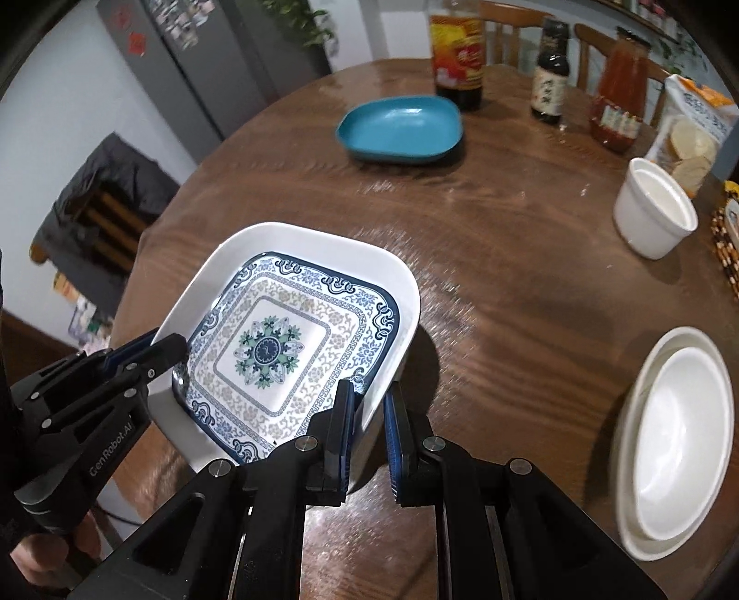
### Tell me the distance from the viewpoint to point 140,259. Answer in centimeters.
That's 29.6 centimeters.

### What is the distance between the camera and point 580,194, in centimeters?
Looks like 20.5 centimeters.

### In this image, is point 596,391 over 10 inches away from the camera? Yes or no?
no

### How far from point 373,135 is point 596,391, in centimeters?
It comes to 32.8 centimeters.

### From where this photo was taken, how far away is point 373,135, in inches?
Looks like 11.0 inches.

